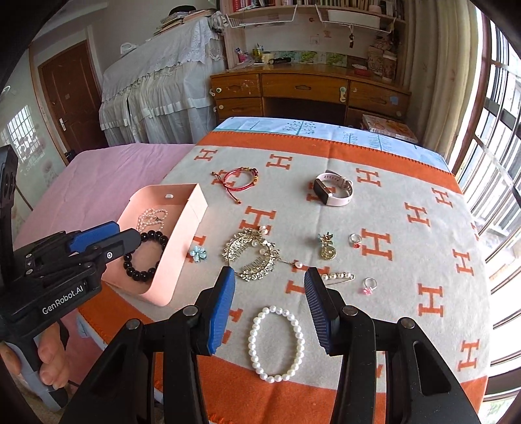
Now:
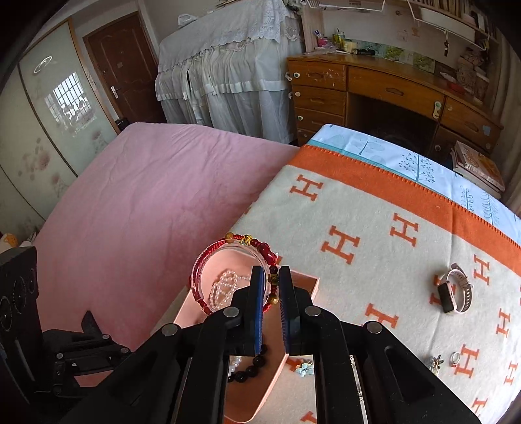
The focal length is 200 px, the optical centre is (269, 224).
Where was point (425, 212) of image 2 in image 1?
[300, 150]
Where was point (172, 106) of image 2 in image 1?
[114, 134]
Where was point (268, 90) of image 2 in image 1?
[195, 107]
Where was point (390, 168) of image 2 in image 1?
[273, 131]
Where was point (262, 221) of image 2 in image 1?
[174, 179]
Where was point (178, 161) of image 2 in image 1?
[121, 172]
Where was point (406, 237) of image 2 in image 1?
[280, 165]
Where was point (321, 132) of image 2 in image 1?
[223, 123]
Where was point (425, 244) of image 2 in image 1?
[299, 167]
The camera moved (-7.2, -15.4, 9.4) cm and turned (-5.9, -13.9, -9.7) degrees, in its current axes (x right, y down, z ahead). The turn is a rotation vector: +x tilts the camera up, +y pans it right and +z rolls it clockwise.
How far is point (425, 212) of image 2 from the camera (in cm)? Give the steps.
In image 1: (300, 150)
Lens distortion: too large to triangulate
Depth by eye ≈ 25.6 cm
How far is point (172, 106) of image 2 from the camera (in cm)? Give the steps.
In image 1: (114, 134)
Lens distortion: too large to triangulate
Depth by eye ≈ 162.4 cm
